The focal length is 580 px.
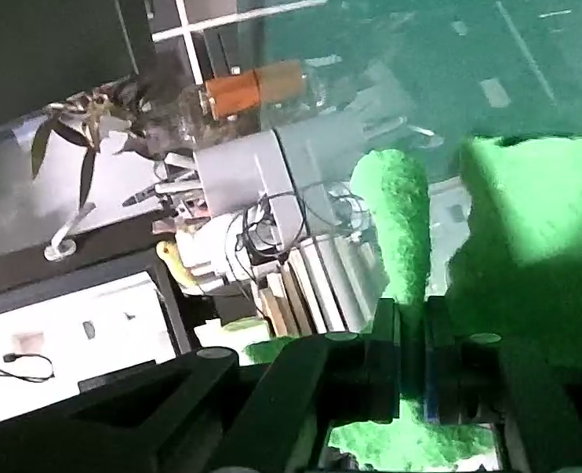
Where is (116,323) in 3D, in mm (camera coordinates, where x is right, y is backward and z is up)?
(-333, -1059, -166)

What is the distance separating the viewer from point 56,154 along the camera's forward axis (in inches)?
56.51

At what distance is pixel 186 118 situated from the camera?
28.13 inches

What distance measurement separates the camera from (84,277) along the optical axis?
120.5cm

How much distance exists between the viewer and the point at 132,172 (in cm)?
137.4

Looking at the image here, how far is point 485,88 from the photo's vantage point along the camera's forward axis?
18.2 centimetres

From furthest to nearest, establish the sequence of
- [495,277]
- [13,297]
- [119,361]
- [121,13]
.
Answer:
[13,297] > [119,361] > [121,13] > [495,277]

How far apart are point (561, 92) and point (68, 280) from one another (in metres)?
1.209

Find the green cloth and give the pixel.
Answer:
[545,223]

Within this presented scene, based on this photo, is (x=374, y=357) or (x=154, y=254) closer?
(x=374, y=357)

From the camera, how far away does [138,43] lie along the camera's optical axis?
46.0cm

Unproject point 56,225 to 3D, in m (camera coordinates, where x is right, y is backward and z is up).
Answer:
(-0.575, -1.340, 0.015)

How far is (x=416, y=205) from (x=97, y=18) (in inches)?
14.35

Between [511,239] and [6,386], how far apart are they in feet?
4.646

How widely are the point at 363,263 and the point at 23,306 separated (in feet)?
3.380

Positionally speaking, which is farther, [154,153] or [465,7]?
[154,153]

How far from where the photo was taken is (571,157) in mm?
125

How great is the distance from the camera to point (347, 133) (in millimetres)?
354
